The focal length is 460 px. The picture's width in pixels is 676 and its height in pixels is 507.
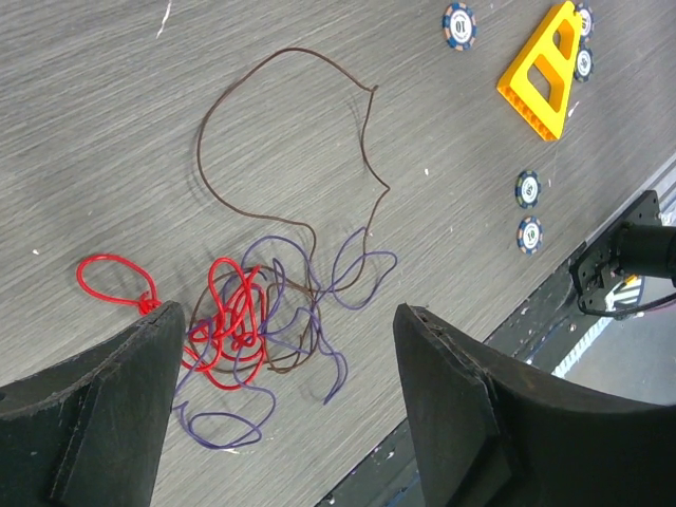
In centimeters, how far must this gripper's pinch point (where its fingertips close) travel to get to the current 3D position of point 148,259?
17.1

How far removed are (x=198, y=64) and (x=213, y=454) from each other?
0.880 ft

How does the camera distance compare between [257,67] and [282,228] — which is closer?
[257,67]

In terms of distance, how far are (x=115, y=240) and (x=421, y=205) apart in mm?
255

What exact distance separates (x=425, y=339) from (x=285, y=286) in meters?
0.230

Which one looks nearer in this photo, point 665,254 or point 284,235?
point 284,235

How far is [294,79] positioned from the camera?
1.072ft

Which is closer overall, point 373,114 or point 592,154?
point 373,114

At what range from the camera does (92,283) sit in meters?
0.264

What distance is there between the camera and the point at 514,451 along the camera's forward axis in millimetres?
73

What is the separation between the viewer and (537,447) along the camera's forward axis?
0.218ft

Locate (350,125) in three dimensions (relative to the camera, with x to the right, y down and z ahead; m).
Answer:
(0.009, -0.100, 0.359)

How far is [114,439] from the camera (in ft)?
0.285

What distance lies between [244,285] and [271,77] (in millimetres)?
148

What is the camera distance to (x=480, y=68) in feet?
1.426

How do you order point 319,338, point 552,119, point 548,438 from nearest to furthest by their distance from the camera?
point 548,438 < point 319,338 < point 552,119

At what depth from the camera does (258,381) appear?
33.6cm

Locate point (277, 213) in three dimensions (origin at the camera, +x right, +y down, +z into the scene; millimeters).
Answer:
(-45, -29, 330)

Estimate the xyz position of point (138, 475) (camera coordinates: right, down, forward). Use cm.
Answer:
(-4.6, 5.1, 10.1)

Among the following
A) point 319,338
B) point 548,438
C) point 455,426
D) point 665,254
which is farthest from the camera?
point 665,254

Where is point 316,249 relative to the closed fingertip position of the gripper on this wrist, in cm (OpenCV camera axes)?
(-0.3, -2.2, 20.4)

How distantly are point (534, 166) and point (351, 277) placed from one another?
0.258m

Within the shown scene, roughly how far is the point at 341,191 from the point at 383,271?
81 mm

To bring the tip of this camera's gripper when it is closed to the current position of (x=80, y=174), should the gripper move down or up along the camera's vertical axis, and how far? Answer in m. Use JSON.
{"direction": "up", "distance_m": 0.065}

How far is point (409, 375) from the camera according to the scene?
0.132m

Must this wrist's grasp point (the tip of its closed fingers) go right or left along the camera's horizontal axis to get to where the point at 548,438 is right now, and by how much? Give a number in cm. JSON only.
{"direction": "right", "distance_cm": 4.3}

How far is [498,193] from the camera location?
46.9 cm
